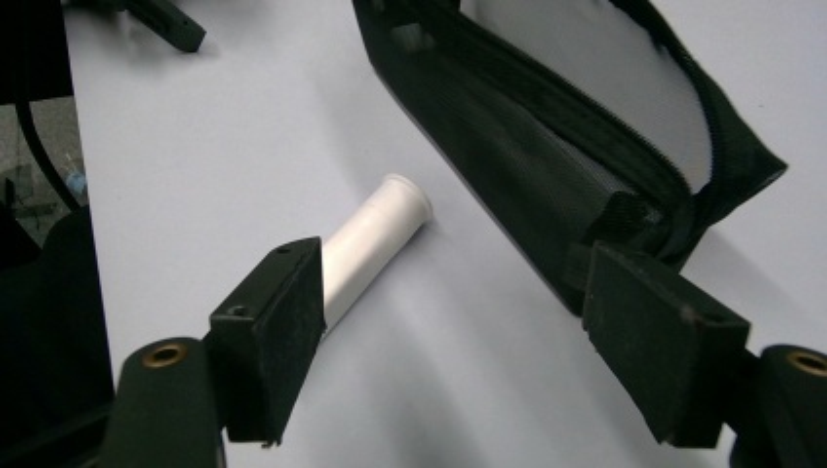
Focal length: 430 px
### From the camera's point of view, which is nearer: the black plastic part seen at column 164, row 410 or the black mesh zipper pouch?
The black plastic part is closer.

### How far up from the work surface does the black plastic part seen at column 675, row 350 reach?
Its top is 7.8 cm up.

